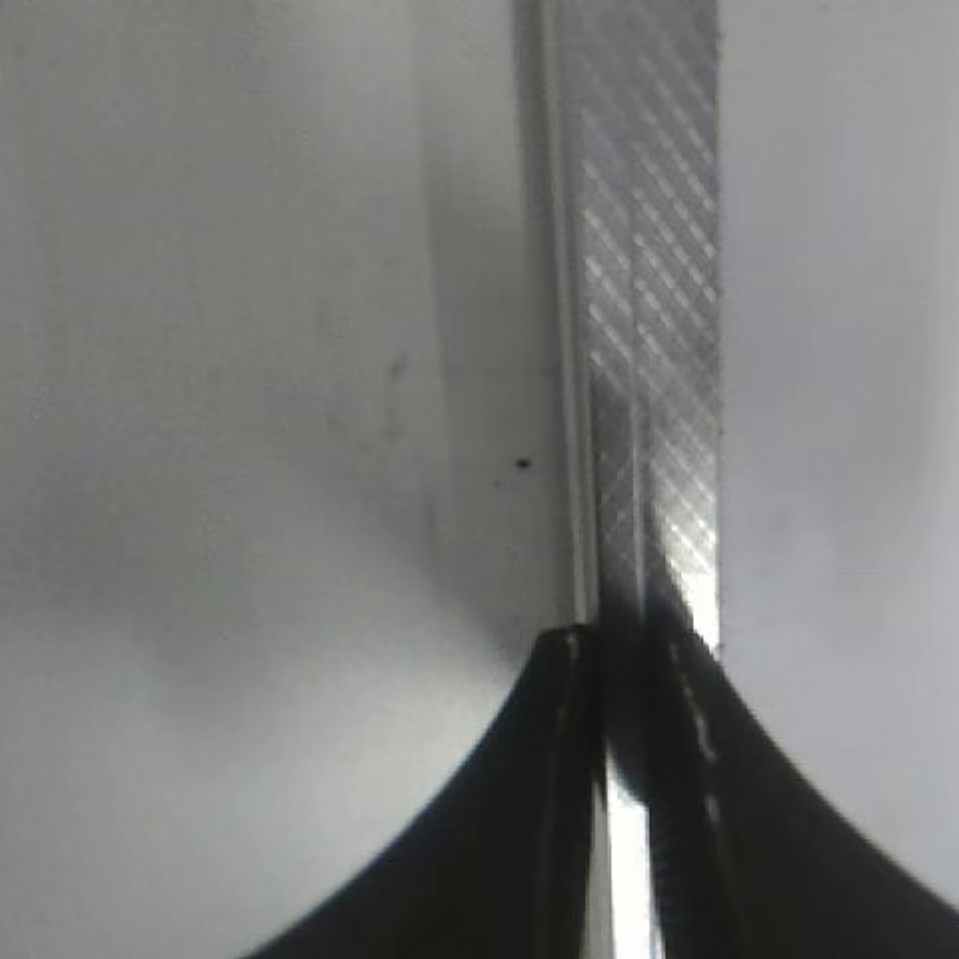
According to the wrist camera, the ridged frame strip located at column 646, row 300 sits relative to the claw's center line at 2.1 in up.
